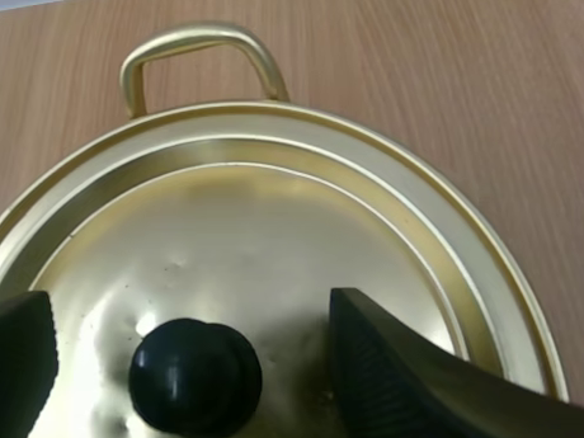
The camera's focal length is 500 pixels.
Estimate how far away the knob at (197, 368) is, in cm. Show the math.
Actual size ≈ 2.4 cm
Endpoints: (181, 436), (209, 324)
Size in pixels = √((209 − 181)² + (436 − 324)²) = 115 px
Distance = focal length × actual size / size in pixels = 500 × 2.4 / 115 = 10.4 cm
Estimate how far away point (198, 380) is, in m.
0.102
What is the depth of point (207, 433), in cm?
11.1
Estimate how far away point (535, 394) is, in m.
0.066
